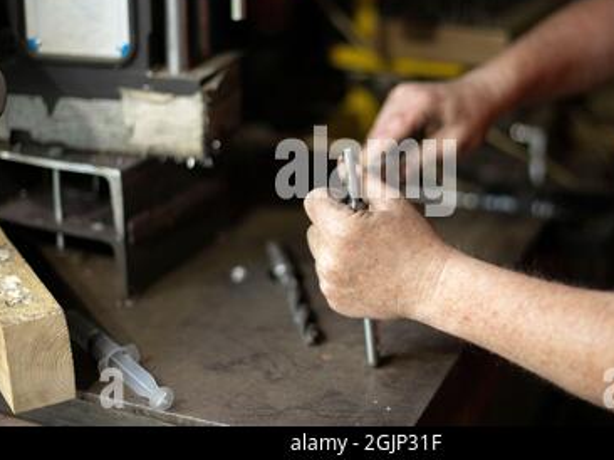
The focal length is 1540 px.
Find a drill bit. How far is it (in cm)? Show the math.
Pixel: (358, 207)
Edge pixels: (349, 148), (374, 366)
Size in the image = √((374 - 349)² + (366 - 148)²) = 219 px
Actual size ≈ 16.0 cm
Depth = focal length · actual size / size in the image = 1540 · 16.0 / 219 = 112.5 cm
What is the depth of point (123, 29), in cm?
123.6
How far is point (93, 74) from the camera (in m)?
1.25
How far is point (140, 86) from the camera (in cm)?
125.1
